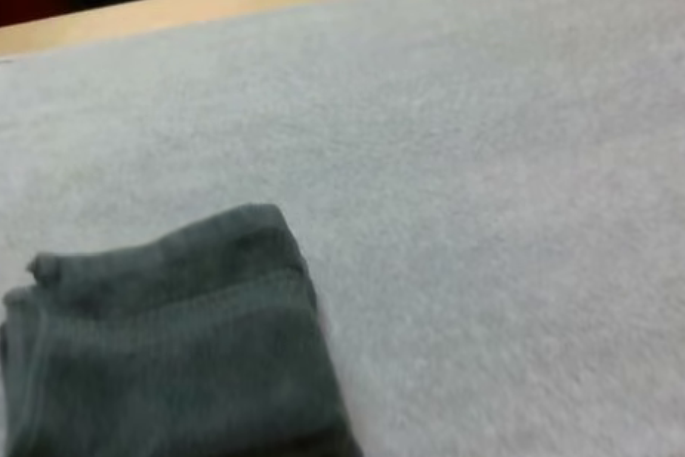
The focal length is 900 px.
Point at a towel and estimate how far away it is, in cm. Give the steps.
Location: (172, 361)
Endpoints: (7, 410), (323, 335)
Size in the image = √((323 − 7)² + (410 − 335)²) = 325 px
Physical size ≈ 14.4 cm
Distance = focal length × physical size ÷ size in the image = 900 × 14.4 ÷ 325 = 39.9 cm
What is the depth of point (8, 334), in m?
0.44
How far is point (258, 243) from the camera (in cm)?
45.7
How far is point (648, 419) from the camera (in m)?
0.44
